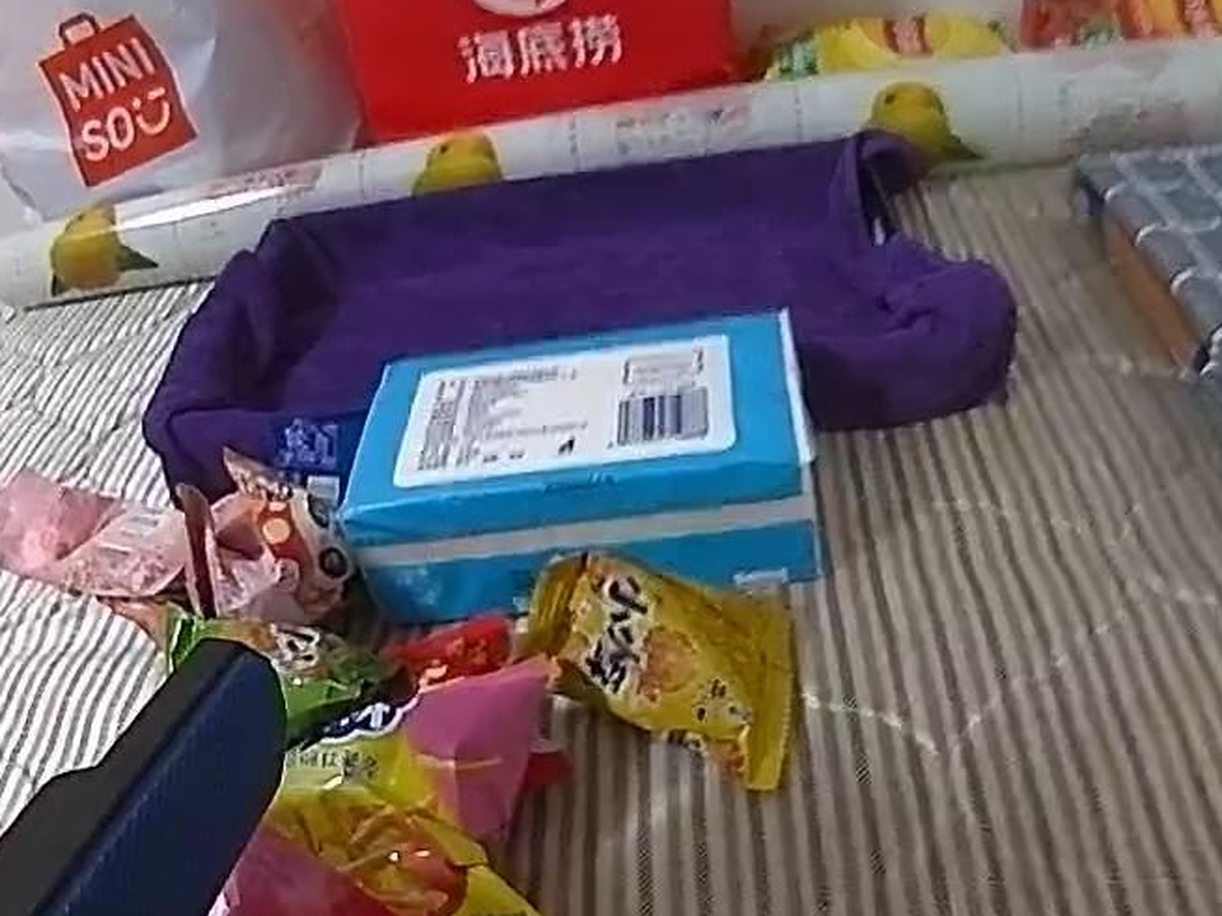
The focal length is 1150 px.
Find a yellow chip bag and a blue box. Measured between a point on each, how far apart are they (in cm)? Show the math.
Yellow chip bag: at (694, 665), depth ≈ 31.2 cm
Blue box: at (663, 446), depth ≈ 36.2 cm
Gap across the image ≈ 5.8 cm
Depth gap = 36.2 - 31.2 = 5.0 cm
Distance = √(gap across the image² + depth gap²) = √(5.8² + 5.0²) = 7.7 cm
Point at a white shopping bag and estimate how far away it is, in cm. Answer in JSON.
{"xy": [124, 25], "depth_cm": 57.6}
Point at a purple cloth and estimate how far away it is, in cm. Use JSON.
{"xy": [902, 336], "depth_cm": 44.3}
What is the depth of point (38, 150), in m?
0.612
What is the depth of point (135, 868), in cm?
7.5
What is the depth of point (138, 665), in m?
0.371
